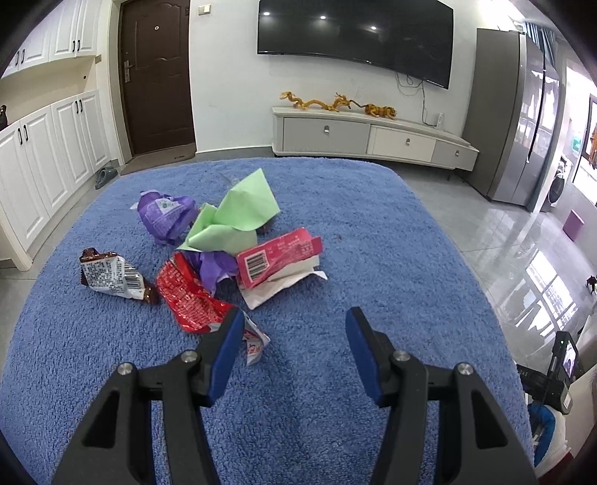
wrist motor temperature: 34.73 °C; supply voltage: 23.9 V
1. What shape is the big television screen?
Rectangular
2. Find the distance between the spot at <332, 256> and the camera.
About 21.7 centimetres.
3. Quick one: depth of the spot at <332, 221>?
About 25.8 centimetres.
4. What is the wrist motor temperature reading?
34.73 °C
5. The spot at <436, 231> and the blue-covered bench @ <372, 262>: which one is nearer to the camera?
The blue-covered bench @ <372, 262>.
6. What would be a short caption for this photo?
Robot grippers facing crumpled wrappers
7. In the actual world, the blue-covered bench @ <372, 262> is how far from the spot at <332, 221>?
About 7.2 centimetres.
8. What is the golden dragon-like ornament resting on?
The long low TV cabinet
